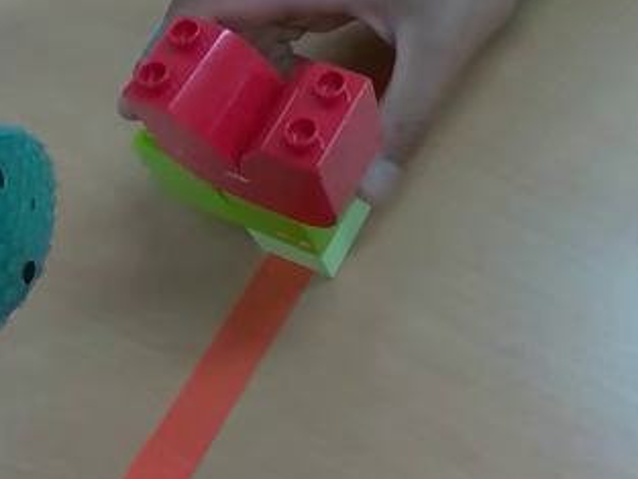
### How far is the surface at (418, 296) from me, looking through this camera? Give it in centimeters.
~29.6 cm

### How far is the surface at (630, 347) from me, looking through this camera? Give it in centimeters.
~27.0 cm

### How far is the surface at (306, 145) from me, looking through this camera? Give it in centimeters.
~21.8 cm

